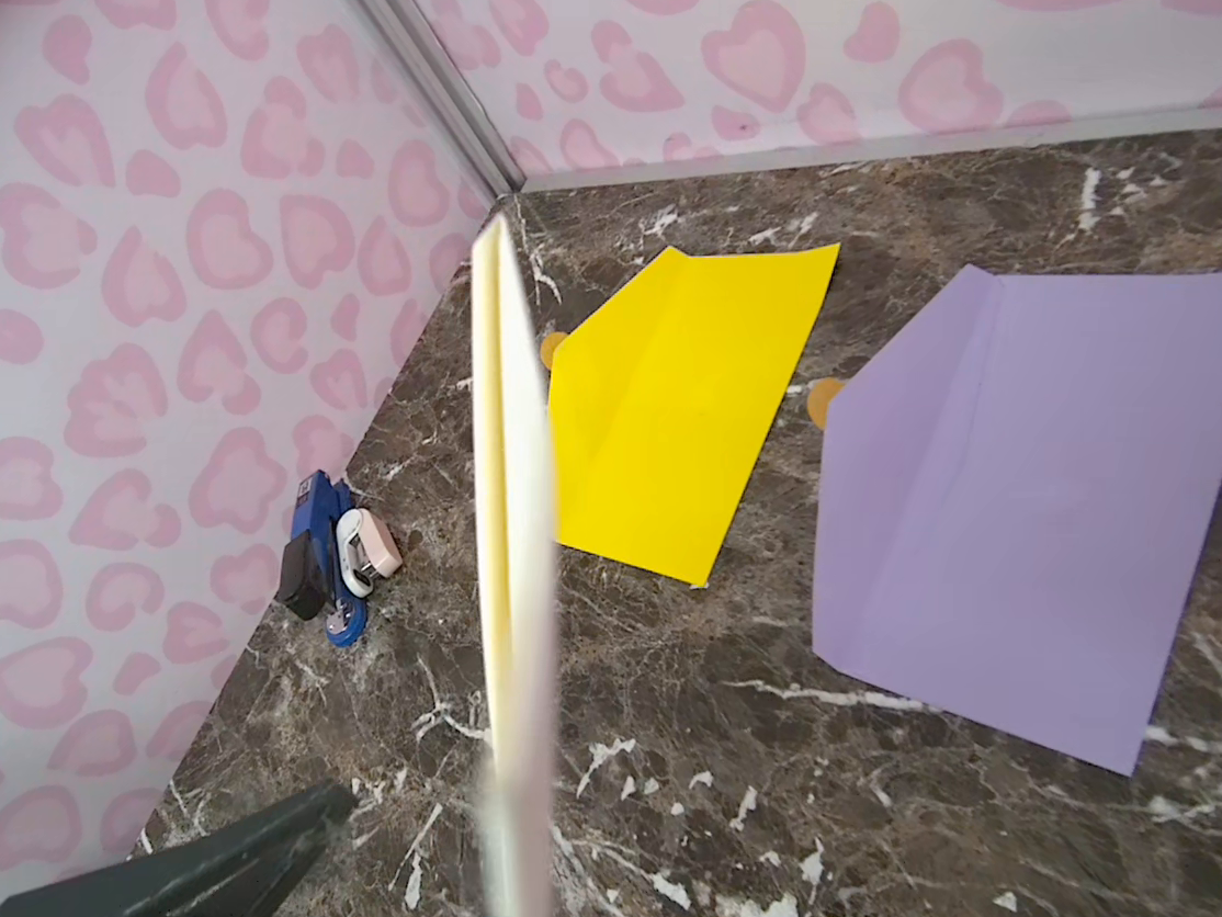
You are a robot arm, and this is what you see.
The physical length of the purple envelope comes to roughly 8.6 inches.
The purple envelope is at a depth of 13.8 inches.
